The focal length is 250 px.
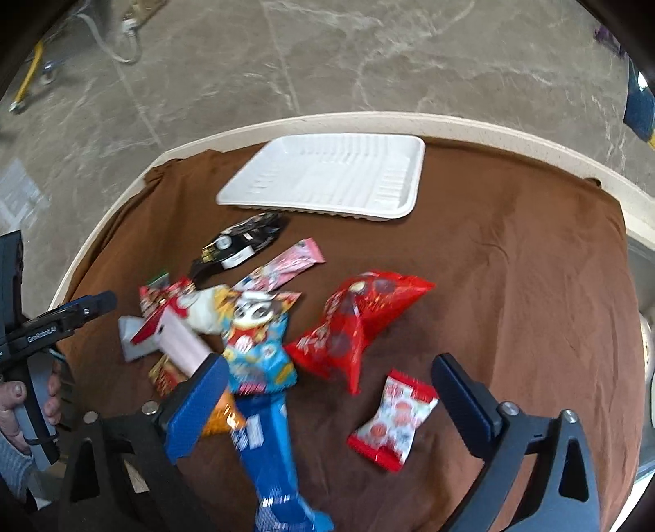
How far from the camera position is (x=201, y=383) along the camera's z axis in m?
0.079

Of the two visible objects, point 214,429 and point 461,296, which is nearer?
point 214,429

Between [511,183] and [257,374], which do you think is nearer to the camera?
[257,374]

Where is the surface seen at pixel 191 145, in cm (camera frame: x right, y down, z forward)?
(-35.9, -34.8, 49.9)

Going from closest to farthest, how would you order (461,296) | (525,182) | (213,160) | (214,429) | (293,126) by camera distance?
(214,429) → (461,296) → (525,182) → (293,126) → (213,160)

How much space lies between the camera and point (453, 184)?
29.1 cm

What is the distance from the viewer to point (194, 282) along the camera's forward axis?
269 millimetres

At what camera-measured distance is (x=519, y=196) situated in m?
0.250

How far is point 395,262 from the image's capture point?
9.68 inches

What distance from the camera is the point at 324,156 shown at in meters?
0.394

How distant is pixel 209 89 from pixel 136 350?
512mm

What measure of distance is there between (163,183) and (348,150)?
47.4 centimetres

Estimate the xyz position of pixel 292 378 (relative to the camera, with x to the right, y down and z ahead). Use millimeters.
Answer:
(-30, 80, 185)

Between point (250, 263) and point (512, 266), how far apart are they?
0.298 m

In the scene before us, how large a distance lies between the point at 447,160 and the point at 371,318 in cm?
30.0

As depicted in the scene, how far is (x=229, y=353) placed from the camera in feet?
0.585

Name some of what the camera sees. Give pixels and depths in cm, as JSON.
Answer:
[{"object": "red bag", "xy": [356, 323], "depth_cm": 16.5}, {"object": "small red-and-white candy packet", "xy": [392, 419], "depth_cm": 15.4}, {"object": "panda-print blue packet", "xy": [257, 343], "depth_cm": 18.3}, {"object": "blue bar", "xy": [269, 450], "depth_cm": 14.2}]

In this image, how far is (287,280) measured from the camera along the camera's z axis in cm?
25.5
